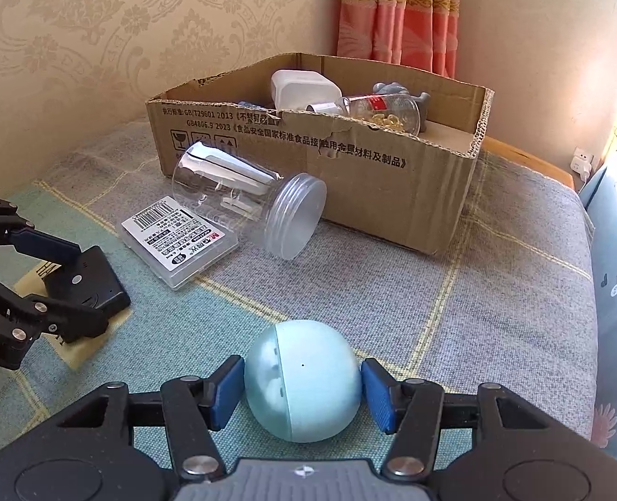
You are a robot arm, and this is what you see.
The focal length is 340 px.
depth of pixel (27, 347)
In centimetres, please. 11.1 cm
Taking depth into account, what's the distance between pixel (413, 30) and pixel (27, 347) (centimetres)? 106.7 cm
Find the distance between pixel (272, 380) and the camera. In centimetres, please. 12.2 cm
